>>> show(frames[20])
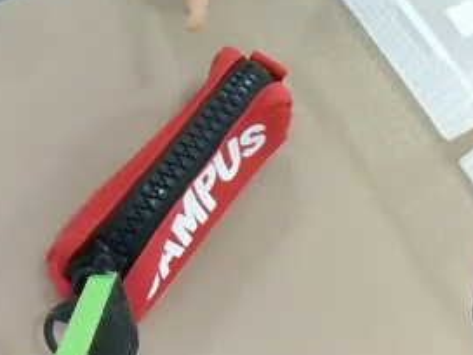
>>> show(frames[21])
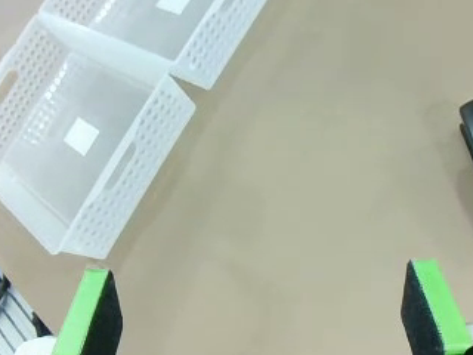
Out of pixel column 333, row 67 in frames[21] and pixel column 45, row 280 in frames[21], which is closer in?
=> Pixel column 333, row 67 in frames[21] is the nearer one.
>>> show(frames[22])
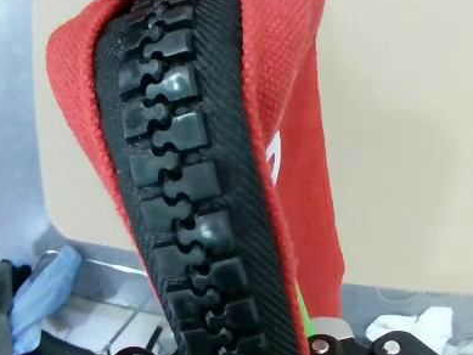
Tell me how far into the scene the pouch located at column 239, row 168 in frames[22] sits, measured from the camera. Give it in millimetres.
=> Depth: 66 millimeters.
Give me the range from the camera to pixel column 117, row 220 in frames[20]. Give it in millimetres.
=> Looks like 353 millimeters.
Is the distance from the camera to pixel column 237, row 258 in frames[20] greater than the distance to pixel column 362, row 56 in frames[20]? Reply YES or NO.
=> NO
